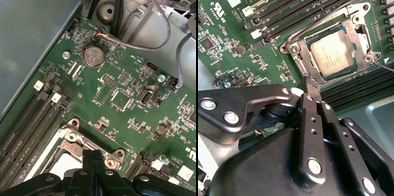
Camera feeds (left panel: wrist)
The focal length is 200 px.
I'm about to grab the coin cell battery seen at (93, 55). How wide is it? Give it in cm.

2.1 centimeters

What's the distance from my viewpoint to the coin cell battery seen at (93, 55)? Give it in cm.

20.3 centimeters

